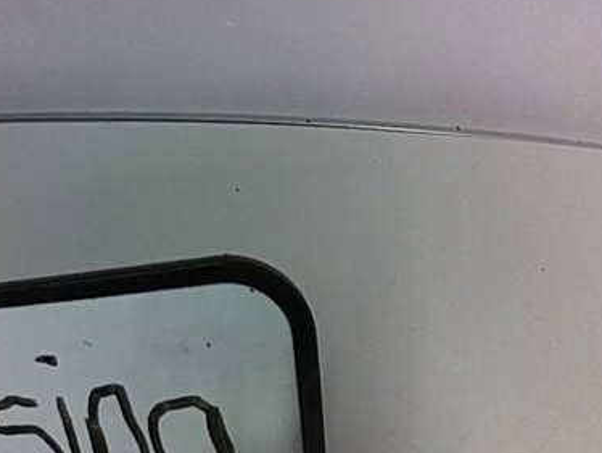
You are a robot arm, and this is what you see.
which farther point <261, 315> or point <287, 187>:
point <287, 187>
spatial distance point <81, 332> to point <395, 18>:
45.3 cm
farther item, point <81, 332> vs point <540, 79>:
point <540, 79>
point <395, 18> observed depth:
49.3 cm
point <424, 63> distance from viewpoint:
51.9 cm
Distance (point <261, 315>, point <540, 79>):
48.2 cm
